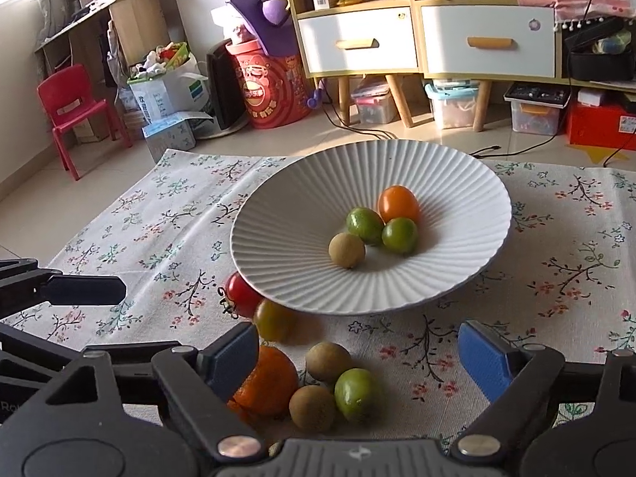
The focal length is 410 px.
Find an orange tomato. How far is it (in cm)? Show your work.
Location: (396, 201)
Endpoints: (377, 204), (417, 203)
Span in the image = √((417 − 377)² + (204 − 203)²) = 40 px
Real span ≈ 3.1 cm
Distance = focal length × real span / span in the image = 410 × 3.1 / 40 = 31.8 cm
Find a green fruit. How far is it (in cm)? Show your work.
Location: (362, 223)
Endpoints: (348, 213), (381, 234)
Span in the image = √((381 − 348)² + (234 − 213)²) = 39 px
Real span ≈ 3.0 cm
Distance = focal length × real span / span in the image = 410 × 3.0 / 39 = 31.5 cm
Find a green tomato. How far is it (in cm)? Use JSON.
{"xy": [360, 398], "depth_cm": 19.2}
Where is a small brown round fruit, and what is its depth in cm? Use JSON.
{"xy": [311, 407], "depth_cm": 19.5}
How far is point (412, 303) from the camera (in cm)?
21.6
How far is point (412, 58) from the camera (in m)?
1.054
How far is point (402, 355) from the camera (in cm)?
23.5
